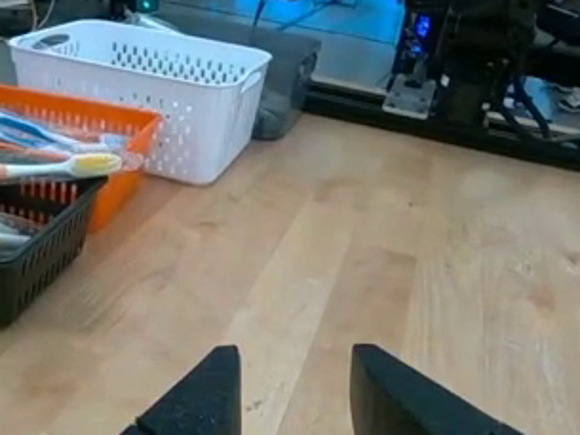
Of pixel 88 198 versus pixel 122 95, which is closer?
pixel 88 198

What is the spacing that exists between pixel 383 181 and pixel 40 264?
0.339 metres

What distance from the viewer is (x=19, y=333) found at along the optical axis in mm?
305

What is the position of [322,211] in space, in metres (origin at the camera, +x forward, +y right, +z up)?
(0.495, 0.024, 0.004)

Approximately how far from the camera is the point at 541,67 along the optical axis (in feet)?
3.403

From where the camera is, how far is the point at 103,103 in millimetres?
468

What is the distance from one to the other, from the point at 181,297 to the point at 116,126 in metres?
0.179

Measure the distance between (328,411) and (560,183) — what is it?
0.441m

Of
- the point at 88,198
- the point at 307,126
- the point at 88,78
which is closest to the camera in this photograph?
the point at 88,198

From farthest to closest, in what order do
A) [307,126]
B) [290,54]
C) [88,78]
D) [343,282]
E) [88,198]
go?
[307,126], [290,54], [88,78], [343,282], [88,198]

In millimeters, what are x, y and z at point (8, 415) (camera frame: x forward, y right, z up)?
(256, -125, -87)

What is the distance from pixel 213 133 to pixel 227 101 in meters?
0.027

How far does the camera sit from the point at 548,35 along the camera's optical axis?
1026mm

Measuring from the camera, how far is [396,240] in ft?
1.540

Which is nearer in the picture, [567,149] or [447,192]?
[447,192]

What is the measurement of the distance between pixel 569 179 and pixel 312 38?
30.2cm

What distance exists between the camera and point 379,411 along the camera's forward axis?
0.088 metres

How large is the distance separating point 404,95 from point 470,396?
49.5cm

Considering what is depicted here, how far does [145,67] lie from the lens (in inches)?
23.73

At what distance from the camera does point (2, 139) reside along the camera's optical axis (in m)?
0.377

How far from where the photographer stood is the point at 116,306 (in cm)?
34.0

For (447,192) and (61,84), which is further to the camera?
(447,192)

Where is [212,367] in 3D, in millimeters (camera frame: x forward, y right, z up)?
(92, -12, -23)
